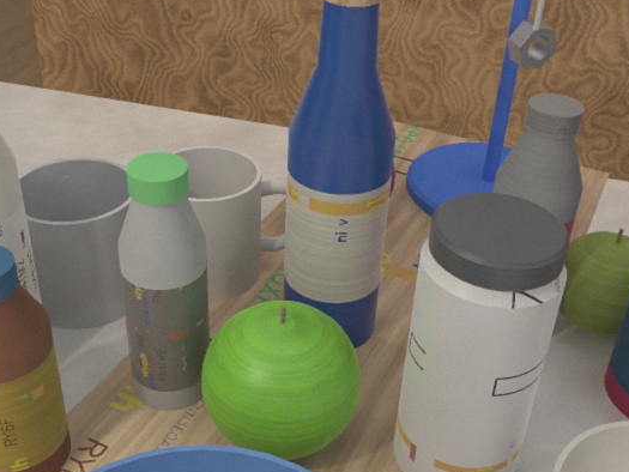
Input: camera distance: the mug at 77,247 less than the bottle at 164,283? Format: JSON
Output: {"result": false}
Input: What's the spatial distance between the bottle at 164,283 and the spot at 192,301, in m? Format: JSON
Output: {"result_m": 0.022}
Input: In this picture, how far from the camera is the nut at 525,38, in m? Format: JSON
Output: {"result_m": 0.507}
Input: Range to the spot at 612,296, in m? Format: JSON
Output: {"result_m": 0.499}
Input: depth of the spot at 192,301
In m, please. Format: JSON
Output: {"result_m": 0.428}
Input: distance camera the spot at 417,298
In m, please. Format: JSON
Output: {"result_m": 0.378}
